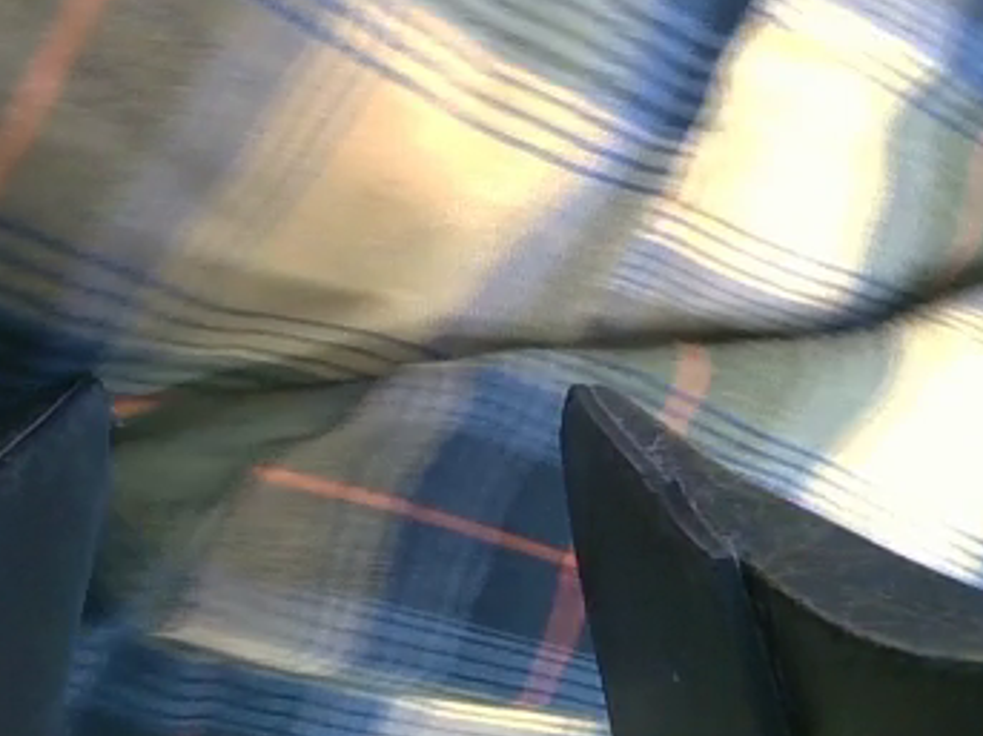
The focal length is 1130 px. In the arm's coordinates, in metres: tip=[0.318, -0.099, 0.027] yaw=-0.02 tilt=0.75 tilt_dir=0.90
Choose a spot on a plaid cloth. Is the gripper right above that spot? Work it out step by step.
Plaid cloth: at (345, 18)
Going straight down, the gripper lands at: (299, 382)
Offset right in the picture ≈ 0.004 m
Offset up in the picture ≈ 0.050 m
Picture right, in the arm's axes = (cos(yaw), sin(yaw)) = (cos(-0.02), sin(-0.02)) = (1.000, -0.020)
Picture up, in the arm's axes = (-sin(yaw), cos(yaw)) = (0.020, 1.000)
Move = offset right × picture right + offset up × picture up = 0.004 × (1.000, -0.020) + 0.050 × (0.020, 1.000) = (0.005, 0.050) m
Goal = tip + move = (0.318, -0.099) + (0.005, 0.050) = (0.323, -0.049) m
Distance to move = √(0.005² + 0.050²) = 0.050 m
Lined up (within 0.02 m)? 0.050 ≥ 0.02, so no
